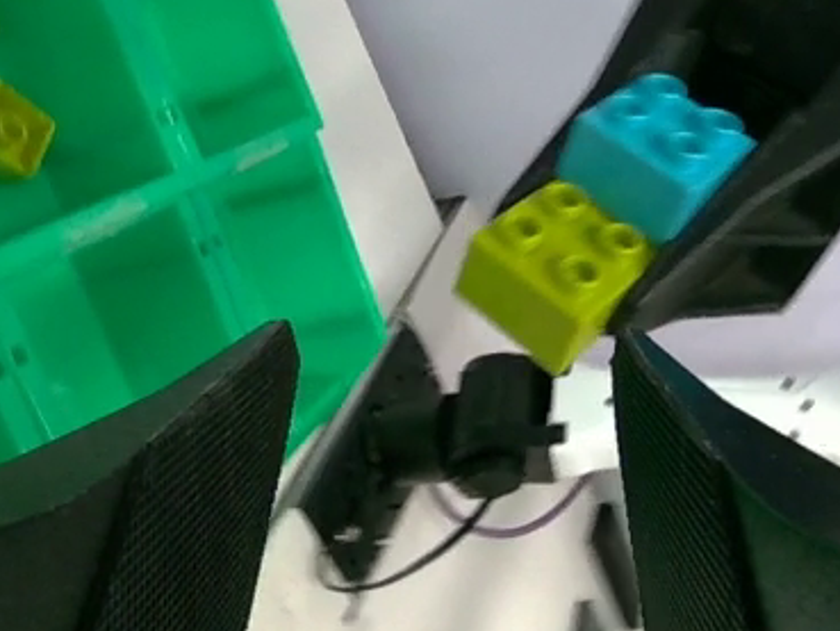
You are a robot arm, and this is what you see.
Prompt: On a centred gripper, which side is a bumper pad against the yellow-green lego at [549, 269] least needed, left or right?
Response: Left

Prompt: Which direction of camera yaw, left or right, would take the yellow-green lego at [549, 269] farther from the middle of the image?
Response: Left

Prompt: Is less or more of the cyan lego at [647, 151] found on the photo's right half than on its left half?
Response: More

